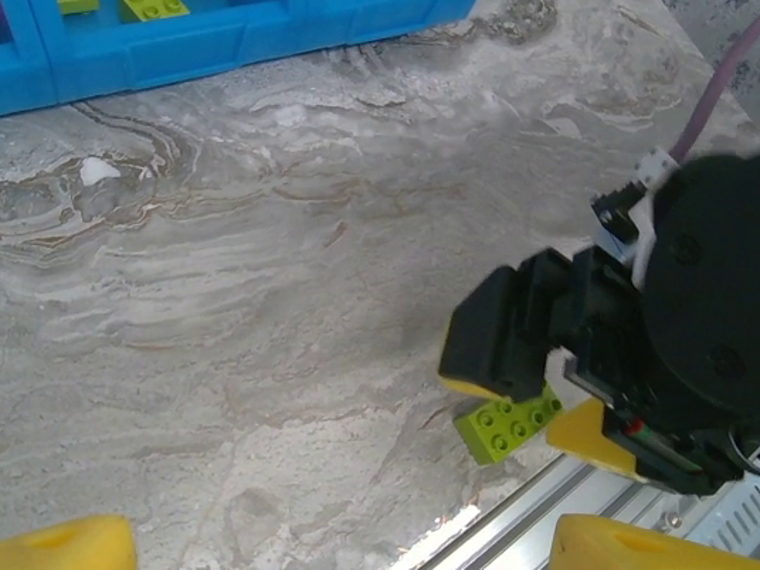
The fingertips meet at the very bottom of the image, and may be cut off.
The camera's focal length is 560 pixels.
Do I correct left or right to get aligned with the lime green brick at column 499, row 427?
Answer: right
Determine if the end effector, advanced 40 cm along its pointing direction, would still be short of the lime green brick at column 499, row 427. Answer yes or no.
Answer: No
How far are the fingers' ends from the bright blue three-compartment plastic tray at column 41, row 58, in cm? Round it.
Answer: 29
